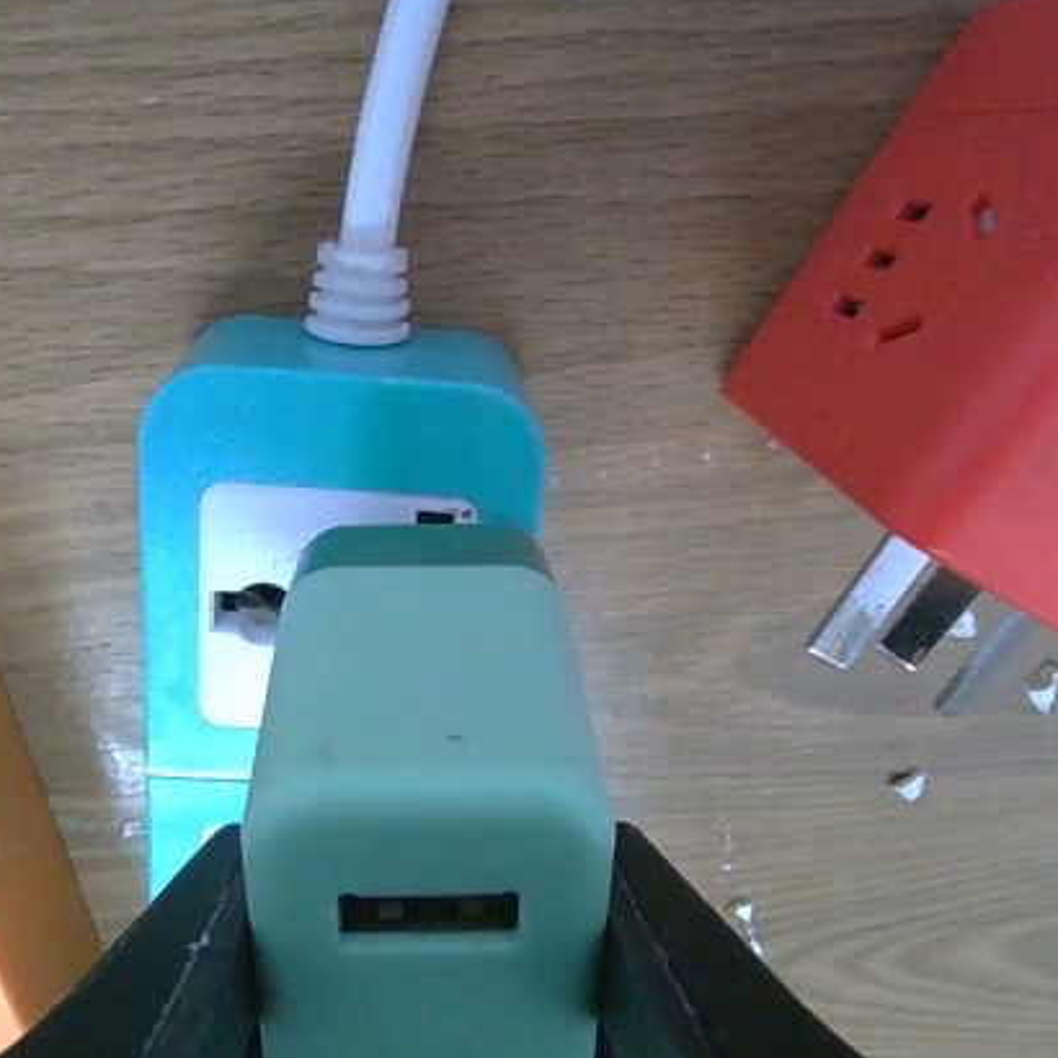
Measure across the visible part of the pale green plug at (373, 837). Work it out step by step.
Actual size ≈ 2.5 cm
Edge pixels: (243, 837), (612, 837)
Size in the image = 612 − 243 = 369 px
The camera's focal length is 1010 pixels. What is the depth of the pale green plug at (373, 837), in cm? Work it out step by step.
Distance from the camera = focal length × actual size ÷ size in the image = 1010 × 2.5 ÷ 369 = 6.8 cm
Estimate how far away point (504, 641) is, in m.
0.083
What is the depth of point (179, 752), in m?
0.133
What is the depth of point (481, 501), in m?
0.121
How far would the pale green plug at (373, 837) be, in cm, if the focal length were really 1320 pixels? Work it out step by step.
Distance from the camera = focal length × actual size ÷ size in the image = 1320 × 2.5 ÷ 369 = 8.9 cm
